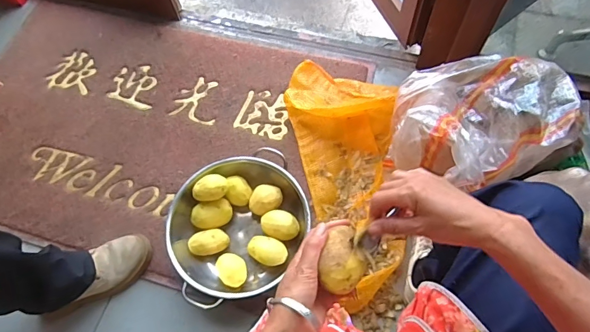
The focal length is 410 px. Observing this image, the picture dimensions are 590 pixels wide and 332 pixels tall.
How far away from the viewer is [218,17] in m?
1.255

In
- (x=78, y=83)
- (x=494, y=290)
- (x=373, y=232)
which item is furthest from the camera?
(x=78, y=83)

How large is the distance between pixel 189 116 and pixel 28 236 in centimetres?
47.5

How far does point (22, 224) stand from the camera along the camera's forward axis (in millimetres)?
991

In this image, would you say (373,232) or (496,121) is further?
(496,121)

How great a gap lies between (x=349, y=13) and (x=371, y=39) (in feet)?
0.906

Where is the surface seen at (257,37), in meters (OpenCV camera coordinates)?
(-0.110, -0.372, 1.200)

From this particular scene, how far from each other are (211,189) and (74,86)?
567mm

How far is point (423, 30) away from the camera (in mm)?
1026

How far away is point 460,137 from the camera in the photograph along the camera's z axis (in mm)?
722

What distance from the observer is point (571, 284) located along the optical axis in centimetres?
34.6

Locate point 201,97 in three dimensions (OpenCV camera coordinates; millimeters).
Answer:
(-256, -188, 1131)

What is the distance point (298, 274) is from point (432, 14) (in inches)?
30.61

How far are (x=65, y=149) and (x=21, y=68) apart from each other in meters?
0.303

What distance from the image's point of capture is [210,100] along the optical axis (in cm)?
112.0

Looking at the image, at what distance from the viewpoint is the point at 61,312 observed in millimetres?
898

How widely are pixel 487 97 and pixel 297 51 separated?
55.5 cm

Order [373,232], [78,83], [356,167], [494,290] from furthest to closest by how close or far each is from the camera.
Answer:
[78,83]
[356,167]
[494,290]
[373,232]

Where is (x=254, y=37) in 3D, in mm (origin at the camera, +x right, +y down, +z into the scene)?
(-118, -374, 1201)

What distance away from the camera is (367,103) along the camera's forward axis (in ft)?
3.272

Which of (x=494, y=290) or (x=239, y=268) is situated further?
(x=239, y=268)

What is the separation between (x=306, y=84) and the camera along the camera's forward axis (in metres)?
1.048

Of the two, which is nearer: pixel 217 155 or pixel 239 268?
pixel 239 268
